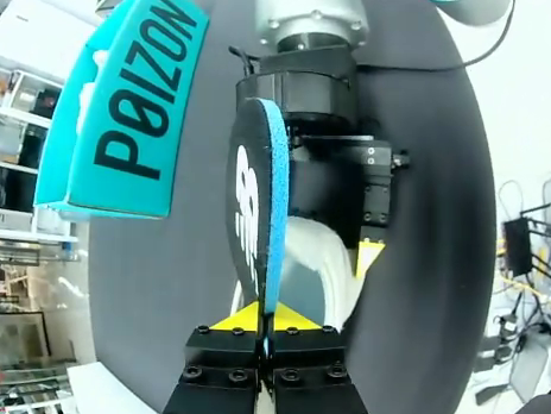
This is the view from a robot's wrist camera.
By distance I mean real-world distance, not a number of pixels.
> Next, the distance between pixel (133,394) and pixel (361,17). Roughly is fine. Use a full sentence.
Taking depth into account, pixel (133,394) and pixel (361,17) are 0.67 m apart.
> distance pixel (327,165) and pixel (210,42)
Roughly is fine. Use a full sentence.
Between pixel (327,165) and pixel (210,42), the distance is 0.32 m.
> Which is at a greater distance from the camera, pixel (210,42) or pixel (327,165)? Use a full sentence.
In terms of distance to the camera, between pixel (210,42) and pixel (327,165) the larger belongs to pixel (210,42).
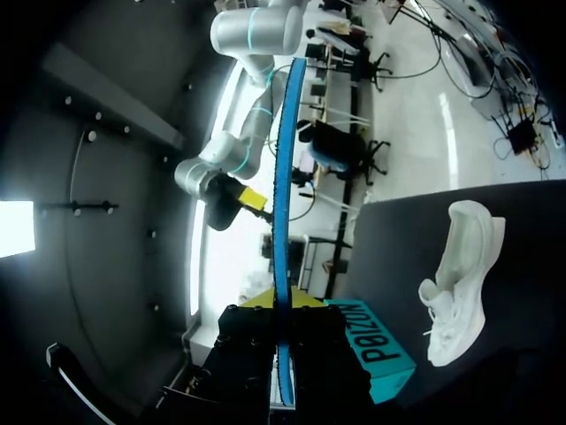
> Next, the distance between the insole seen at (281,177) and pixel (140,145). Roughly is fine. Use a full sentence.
Taking depth into account, the insole seen at (281,177) and pixel (140,145) are 2.94 m apart.
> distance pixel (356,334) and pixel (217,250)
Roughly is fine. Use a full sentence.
Between pixel (356,334) and pixel (217,250), the distance is 3.12 m.
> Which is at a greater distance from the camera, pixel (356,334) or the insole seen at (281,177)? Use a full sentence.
In terms of distance to the camera, between pixel (356,334) and the insole seen at (281,177) the larger belongs to pixel (356,334).
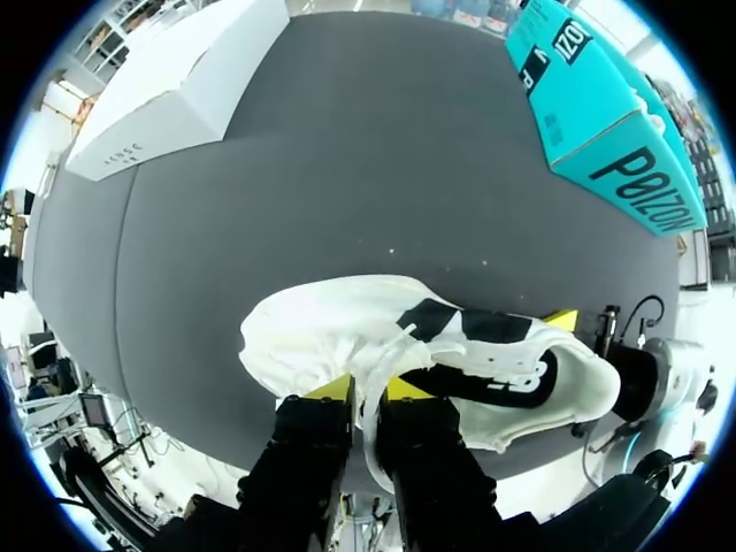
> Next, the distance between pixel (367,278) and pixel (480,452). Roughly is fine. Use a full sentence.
Taking depth into account, pixel (367,278) and pixel (480,452) are 0.23 m apart.
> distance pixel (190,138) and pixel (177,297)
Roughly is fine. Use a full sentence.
Between pixel (190,138) and pixel (177,297), the distance is 0.18 m.
